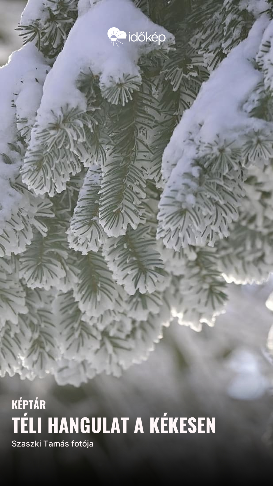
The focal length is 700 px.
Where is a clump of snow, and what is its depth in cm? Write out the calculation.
Position in the image: (217, 106)
Endpoints: (167, 179), (268, 19)
Apparent span = √((268 − 167)² + (179 − 19)²) = 189 px
Physical span ≈ 19.0 cm
Distance from the camera = focal length × physical span / apparent span = 700 × 19.0 / 189 = 70.4 cm
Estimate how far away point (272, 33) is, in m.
0.676
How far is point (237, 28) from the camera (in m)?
0.752
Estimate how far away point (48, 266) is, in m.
0.870
